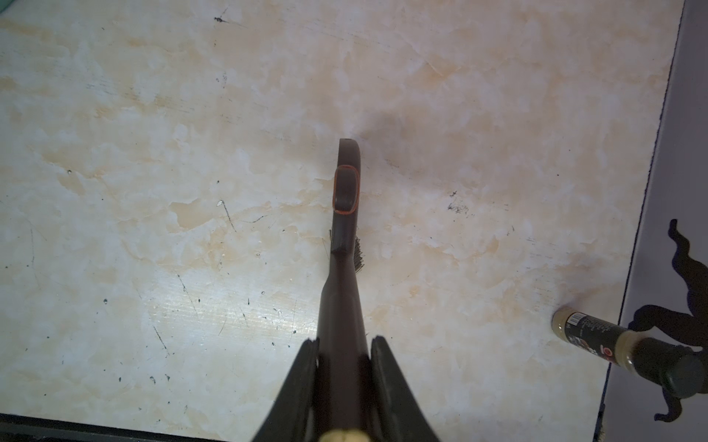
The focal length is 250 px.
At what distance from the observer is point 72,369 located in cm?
24.8

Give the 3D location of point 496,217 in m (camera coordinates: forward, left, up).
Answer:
(0.304, -0.188, -0.008)

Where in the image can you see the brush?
(342, 268)

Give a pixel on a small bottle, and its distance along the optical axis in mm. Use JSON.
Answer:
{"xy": [590, 336], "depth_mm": 274}

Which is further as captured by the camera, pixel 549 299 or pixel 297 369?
pixel 549 299

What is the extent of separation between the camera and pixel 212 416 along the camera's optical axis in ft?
0.873

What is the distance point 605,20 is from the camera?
0.320 metres

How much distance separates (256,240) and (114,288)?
0.146 meters

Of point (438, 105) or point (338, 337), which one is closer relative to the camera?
point (338, 337)

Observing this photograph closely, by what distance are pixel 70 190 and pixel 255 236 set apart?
0.596 ft

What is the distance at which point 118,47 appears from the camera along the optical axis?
248 millimetres

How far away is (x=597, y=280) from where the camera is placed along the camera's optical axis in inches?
12.78

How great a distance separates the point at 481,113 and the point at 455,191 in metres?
0.095

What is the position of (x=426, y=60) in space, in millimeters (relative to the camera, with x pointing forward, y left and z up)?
(290, -96, 164)

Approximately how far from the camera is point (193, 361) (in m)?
0.262

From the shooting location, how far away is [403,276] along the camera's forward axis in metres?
0.290

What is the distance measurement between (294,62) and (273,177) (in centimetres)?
12.0

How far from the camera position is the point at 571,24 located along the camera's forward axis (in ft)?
1.029

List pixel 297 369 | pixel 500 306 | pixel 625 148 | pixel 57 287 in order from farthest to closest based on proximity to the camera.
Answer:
pixel 625 148 → pixel 500 306 → pixel 57 287 → pixel 297 369
